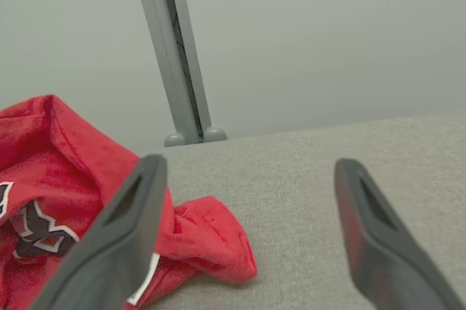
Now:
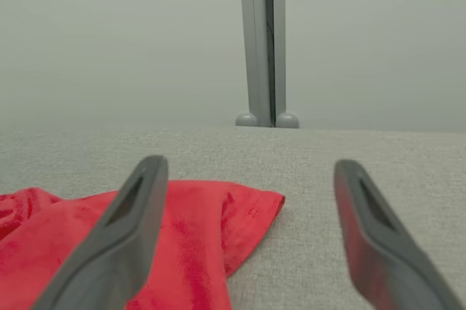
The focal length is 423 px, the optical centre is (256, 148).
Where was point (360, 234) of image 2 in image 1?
on the gripper
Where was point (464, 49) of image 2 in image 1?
[364, 43]
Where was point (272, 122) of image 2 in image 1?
[200, 138]
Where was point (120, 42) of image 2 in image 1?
[34, 82]
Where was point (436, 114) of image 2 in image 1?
[351, 106]
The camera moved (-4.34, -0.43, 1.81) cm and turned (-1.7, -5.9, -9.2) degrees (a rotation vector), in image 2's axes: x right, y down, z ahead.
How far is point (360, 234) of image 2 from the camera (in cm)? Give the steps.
Same point in image 1: it moves with the camera, so can't triangulate
Depth: about 8.4 cm
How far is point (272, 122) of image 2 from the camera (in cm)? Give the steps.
Same point in image 1: (200, 138)
Lens distortion: small
Corrected for the turn = (200, 138) rotated by (1.7, 5.9, 9.2) degrees = (247, 120)
Parallax in x = 247 - 272 = -25 px
Pixels from centre = 247 - 256 = -9 px
Depth = (focal length * move right - pixels from centre * move ahead) / parallax = (423 * (-4.34) - (-9) * 1.81) / (-25) = (-1835.82 - (-16.29)) / (-25) = -1819.53 / (-25) = 72.8 cm
